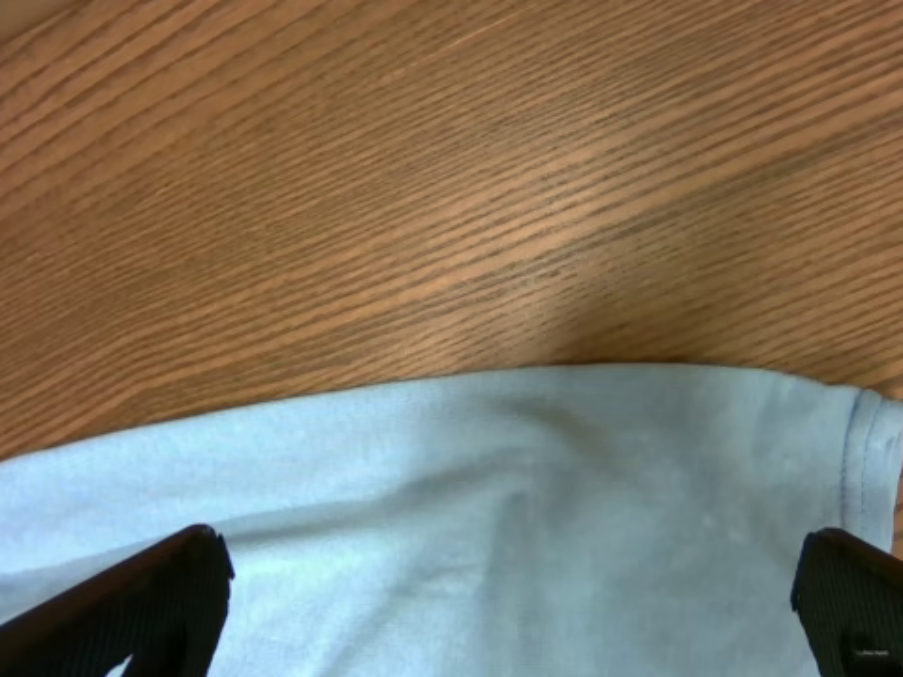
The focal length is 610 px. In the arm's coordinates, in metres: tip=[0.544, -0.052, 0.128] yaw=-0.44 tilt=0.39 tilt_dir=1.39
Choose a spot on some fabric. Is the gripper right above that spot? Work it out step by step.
Fabric: at (527, 519)
Going straight down, the gripper lands at: (549, 412)
Gap right in the image ≈ -0.008 m
Gap up in the image ≈ -0.040 m
Image right, in the arm's axes = (cos(yaw), sin(yaw)) = (cos(-0.44), sin(-0.44)) = (0.905, -0.426)
Image up, in the arm's axes = (-sin(yaw), cos(yaw)) = (0.426, 0.905)
Move = gap right × image right + gap up × image up = -0.008 × (0.905, -0.426) + (-0.040) × (0.426, 0.905) = (-0.024, -0.033) m
New position = tip + move = (0.544, -0.052) + (-0.024, -0.033) = (0.520, -0.085) m
Length of the move = √((-0.024)² + (-0.033)²) = 0.041 m
Lined up (within 0.02 m)? 0.041 ≥ 0.02, so no
